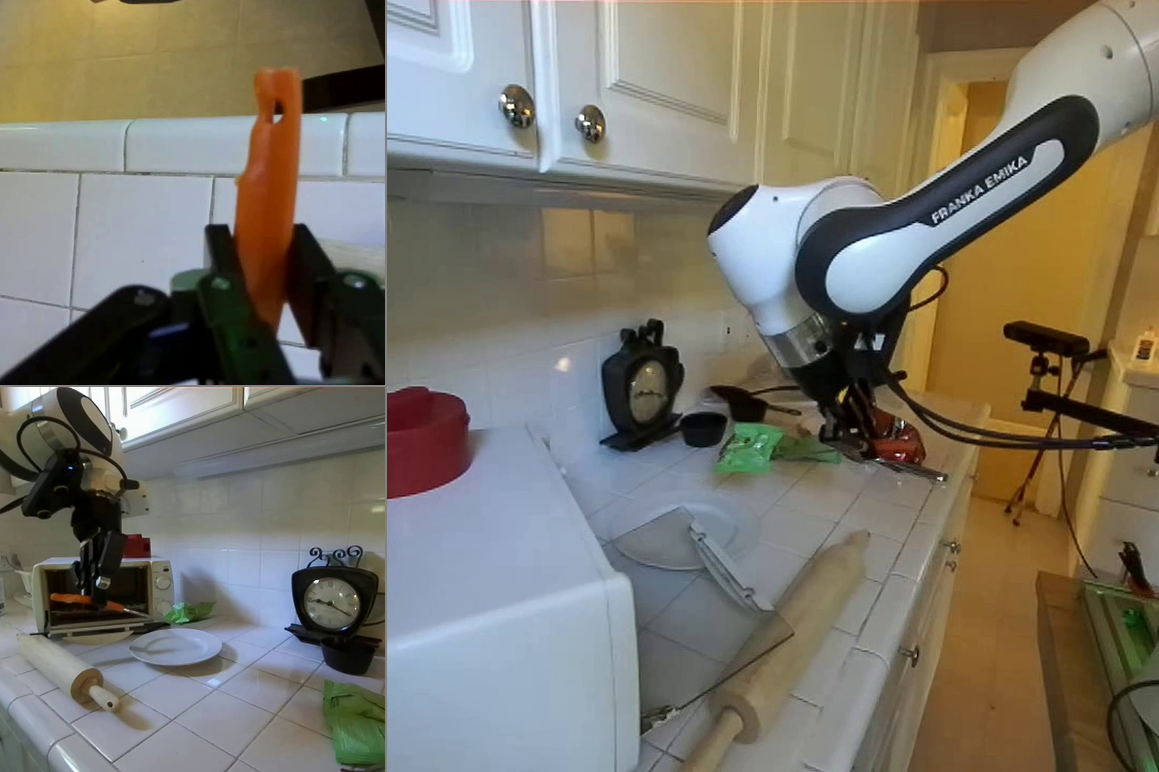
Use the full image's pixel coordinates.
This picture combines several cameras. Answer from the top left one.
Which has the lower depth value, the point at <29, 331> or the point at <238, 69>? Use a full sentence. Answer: For the point at <29, 331> versus the point at <238, 69>, closer to the camera is the point at <29, 331>.
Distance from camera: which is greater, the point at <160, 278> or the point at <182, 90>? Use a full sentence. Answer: As for the point at <160, 278> and the point at <182, 90>, the farther away is the point at <182, 90>.
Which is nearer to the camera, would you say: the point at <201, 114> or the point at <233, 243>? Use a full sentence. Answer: The point at <201, 114> and the point at <233, 243> differ in depth, and the closer of them is the point at <233, 243>.
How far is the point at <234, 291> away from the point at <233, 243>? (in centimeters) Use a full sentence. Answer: The straight-line distance between the point at <234, 291> and the point at <233, 243> is 3.1 centimeters.
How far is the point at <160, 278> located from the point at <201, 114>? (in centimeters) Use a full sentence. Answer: The point at <201, 114> lies at a distance from the point at <160, 278> of about 119.4 centimeters.
